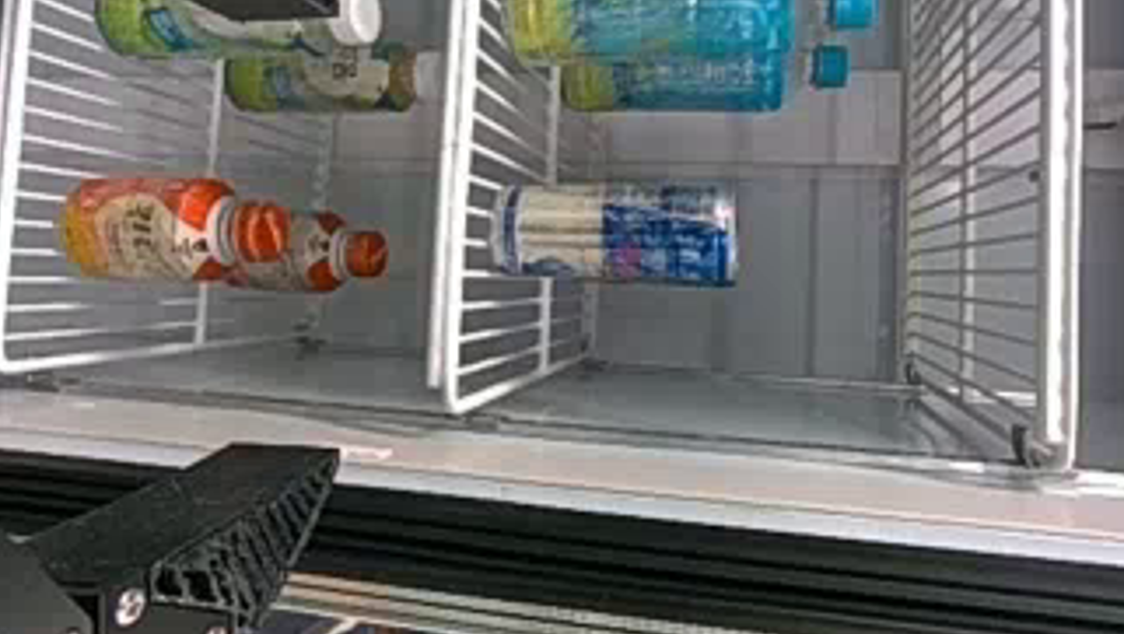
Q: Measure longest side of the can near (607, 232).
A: 132 millimeters
